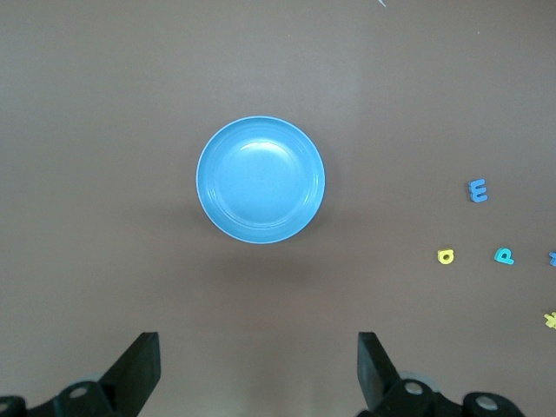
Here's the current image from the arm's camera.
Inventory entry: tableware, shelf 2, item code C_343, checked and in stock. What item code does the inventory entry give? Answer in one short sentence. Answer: The item code is C_343.
Quick one: point x=160, y=393 or point x=140, y=22, which is farther out from the camera? Tell me briefly. Answer: My answer is point x=160, y=393.
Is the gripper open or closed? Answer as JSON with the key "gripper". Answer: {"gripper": "open"}
Checking: how far is point x=374, y=43 from my camera right now, in cm? No need to be exact. Tell me briefly. Answer: Estimated at 50 cm.
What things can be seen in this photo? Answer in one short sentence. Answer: There is a blue plate, several small colourful letter-shaped pieces, and two black gripper fingers over a grey-brown surface.
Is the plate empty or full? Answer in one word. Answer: Empty
